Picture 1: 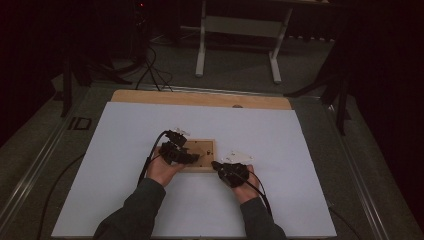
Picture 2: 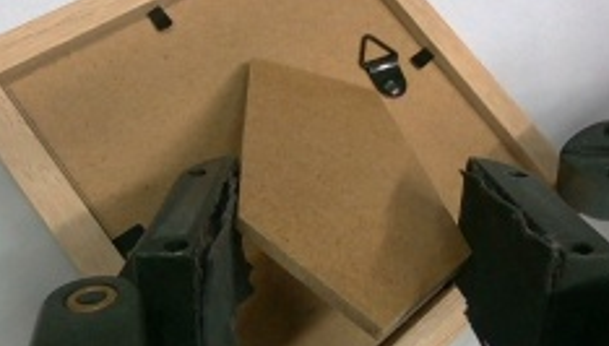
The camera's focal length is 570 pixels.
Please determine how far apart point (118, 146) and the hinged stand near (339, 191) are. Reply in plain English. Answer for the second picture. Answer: It's about 0.062m.
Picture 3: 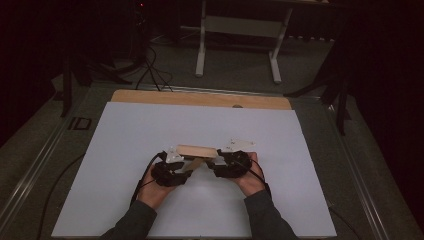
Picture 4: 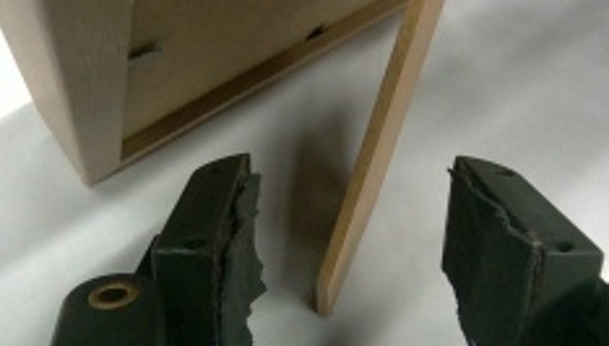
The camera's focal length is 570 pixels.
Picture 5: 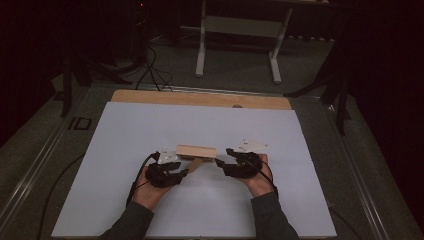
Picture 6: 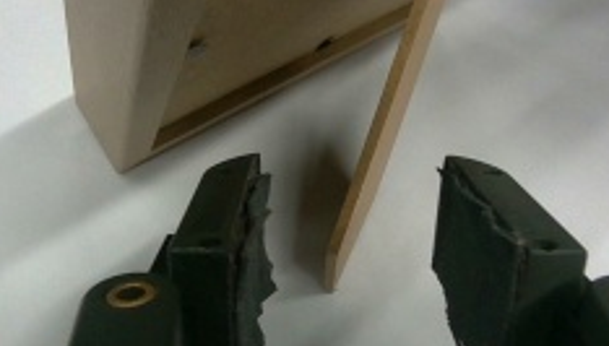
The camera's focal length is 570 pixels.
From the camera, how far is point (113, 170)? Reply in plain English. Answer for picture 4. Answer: That's 0.136m.
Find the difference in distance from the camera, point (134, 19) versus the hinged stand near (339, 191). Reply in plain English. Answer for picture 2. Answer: 0.048m farther.
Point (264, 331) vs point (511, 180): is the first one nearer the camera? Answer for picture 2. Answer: No
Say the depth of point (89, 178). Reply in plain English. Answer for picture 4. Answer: Maybe 0.130m.
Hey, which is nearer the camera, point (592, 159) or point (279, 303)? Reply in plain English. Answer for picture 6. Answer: Point (279, 303) is in front.
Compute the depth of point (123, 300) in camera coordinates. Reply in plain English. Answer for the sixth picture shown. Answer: It's roughly 0.067m from the lens.
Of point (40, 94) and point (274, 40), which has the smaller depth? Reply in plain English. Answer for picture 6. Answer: Point (274, 40) is nearer.
